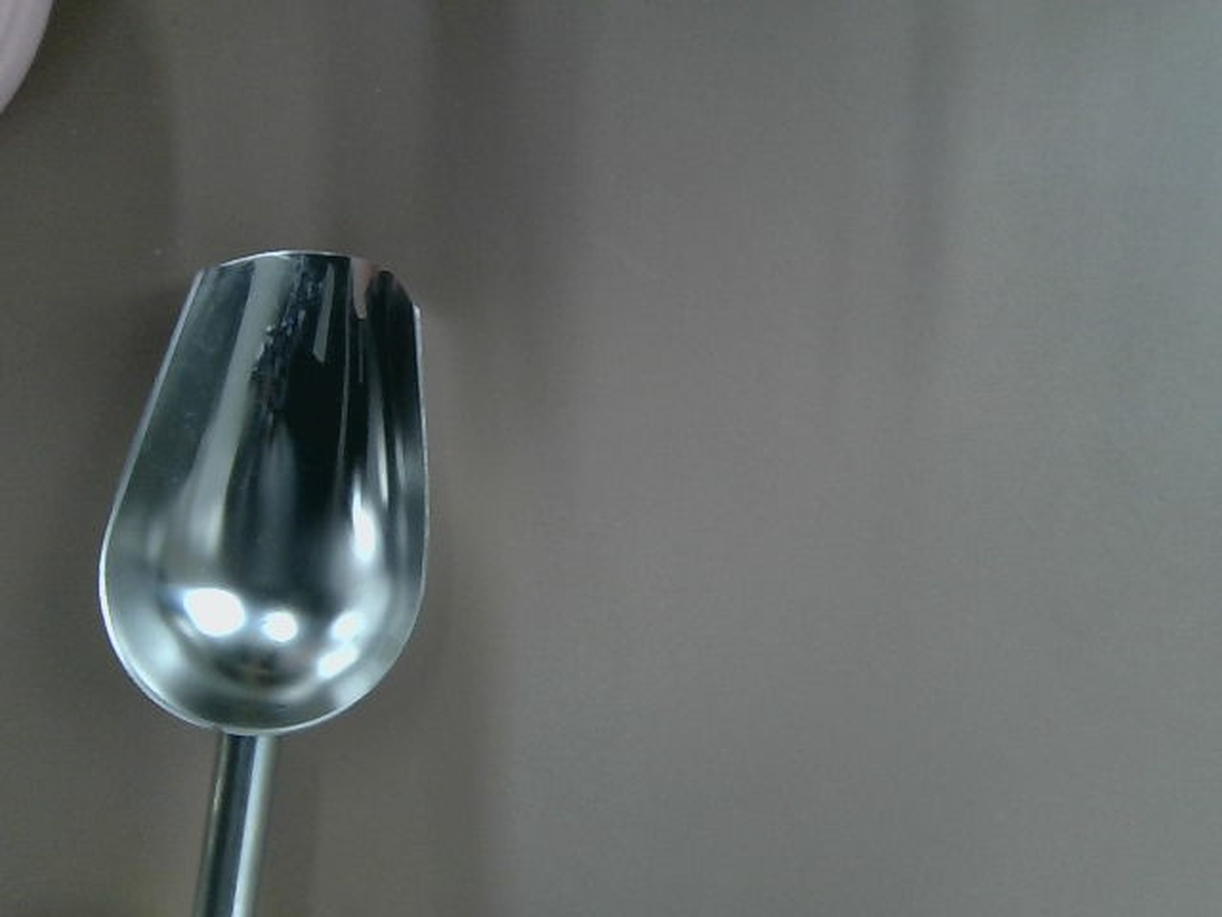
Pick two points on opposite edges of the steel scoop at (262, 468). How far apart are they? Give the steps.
Real size ≈ 18.1 cm
Endpoints: (262, 255), (262, 841)
Apparent size = 841 − 255 = 586 px
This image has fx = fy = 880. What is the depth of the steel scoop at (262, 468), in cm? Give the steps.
Distance from the camera = focal length × real size / apparent size = 880 × 18.1 / 586 = 27.2 cm
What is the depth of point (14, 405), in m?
0.30
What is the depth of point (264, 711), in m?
0.26
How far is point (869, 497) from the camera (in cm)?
29.8
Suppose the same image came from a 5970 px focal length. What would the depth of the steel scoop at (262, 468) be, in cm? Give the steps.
Distance from the camera = focal length × real size / apparent size = 5970 × 18.1 / 586 = 184.4 cm
